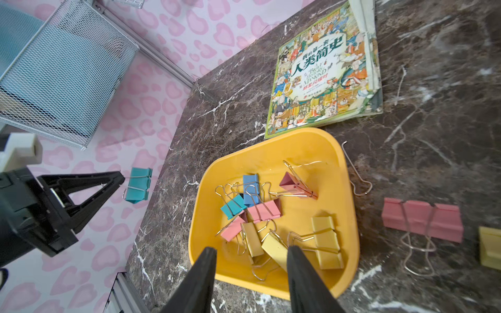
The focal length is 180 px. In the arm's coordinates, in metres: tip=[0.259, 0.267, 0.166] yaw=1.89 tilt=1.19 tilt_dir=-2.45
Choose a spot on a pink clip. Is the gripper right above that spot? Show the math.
Pink clip: at (422, 220)
Where the gripper would land: (340, 269)
Gap right in the image ≈ 0.079 m
Gap up in the image ≈ 0.032 m
Image right, in the arm's axes = (cos(yaw), sin(yaw)) = (cos(1.89), sin(1.89)) = (-0.314, 0.949)
Image up, in the arm's axes = (-sin(yaw), cos(yaw)) = (-0.949, -0.314)
Move = gap right × image right + gap up × image up = 0.079 × (-0.314, 0.949) + 0.032 × (-0.949, -0.314) = (-0.055, 0.065) m
Goal = tip + move = (0.259, 0.267) + (-0.055, 0.065) = (0.204, 0.332) m
Distance to move = √((-0.055)² + 0.065²) = 0.085 m
Lined up (within 0.02 m)? 0.085 ≥ 0.02, so no
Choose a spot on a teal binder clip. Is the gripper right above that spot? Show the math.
Teal binder clip: at (138, 187)
Where the gripper would land: (340, 269)
Gap right in the image ≈ -0.205 m
Gap up in the image ≈ 0.093 m
Image right, in the arm's axes = (cos(yaw), sin(yaw)) = (cos(1.89), sin(1.89)) = (-0.314, 0.949)
Image up, in the arm's axes = (-sin(yaw), cos(yaw)) = (-0.949, -0.314)
Move = gap right × image right + gap up × image up = -0.205 × (-0.314, 0.949) + 0.093 × (-0.949, -0.314) = (-0.024, -0.224) m
Goal = tip + move = (0.259, 0.267) + (-0.024, -0.224) = (0.235, 0.043) m
Distance to move = √((-0.024)² + (-0.224)²) = 0.225 m
Lined up (within 0.02 m)? 0.225 ≥ 0.02, so no
